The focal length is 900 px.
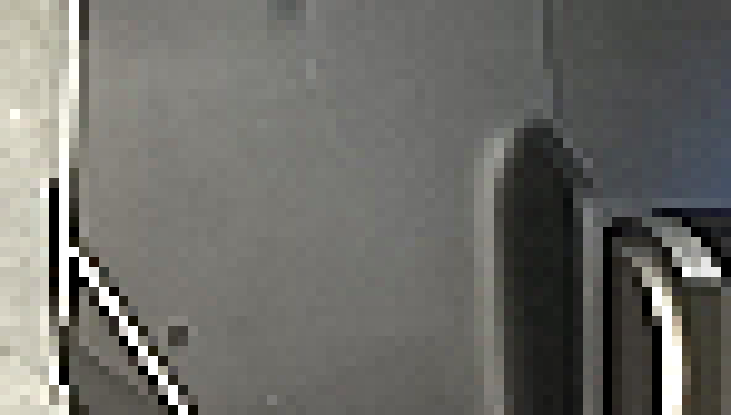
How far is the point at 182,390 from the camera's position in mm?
389

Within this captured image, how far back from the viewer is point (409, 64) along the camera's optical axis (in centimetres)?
43.1

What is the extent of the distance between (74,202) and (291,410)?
0.129m

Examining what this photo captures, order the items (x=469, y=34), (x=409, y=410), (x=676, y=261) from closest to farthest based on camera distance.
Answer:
(x=676, y=261)
(x=409, y=410)
(x=469, y=34)

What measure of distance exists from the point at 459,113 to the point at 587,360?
0.434ft

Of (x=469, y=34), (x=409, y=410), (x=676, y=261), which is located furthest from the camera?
(x=469, y=34)

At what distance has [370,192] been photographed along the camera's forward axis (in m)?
0.415

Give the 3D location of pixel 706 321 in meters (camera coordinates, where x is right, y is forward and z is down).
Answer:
(0.131, 0.333, 0.044)

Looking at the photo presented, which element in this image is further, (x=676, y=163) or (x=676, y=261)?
(x=676, y=163)

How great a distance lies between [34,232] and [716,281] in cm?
52.4

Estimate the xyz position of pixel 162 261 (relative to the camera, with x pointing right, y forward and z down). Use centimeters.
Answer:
(-8.7, 40.0, 2.4)

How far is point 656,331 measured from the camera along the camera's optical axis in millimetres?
348

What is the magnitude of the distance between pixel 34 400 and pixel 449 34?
45.3cm

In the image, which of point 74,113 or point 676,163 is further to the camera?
point 676,163

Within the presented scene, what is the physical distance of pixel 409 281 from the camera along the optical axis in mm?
407

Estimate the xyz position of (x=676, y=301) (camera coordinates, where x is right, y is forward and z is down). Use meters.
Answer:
(0.124, 0.345, 0.037)

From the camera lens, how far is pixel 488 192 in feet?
1.376

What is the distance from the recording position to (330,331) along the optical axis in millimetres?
400

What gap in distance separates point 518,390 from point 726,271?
106 millimetres

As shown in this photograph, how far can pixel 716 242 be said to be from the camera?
14.01 inches

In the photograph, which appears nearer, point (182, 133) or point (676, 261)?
point (676, 261)

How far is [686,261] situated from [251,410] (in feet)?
0.635

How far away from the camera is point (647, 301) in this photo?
35.5 centimetres
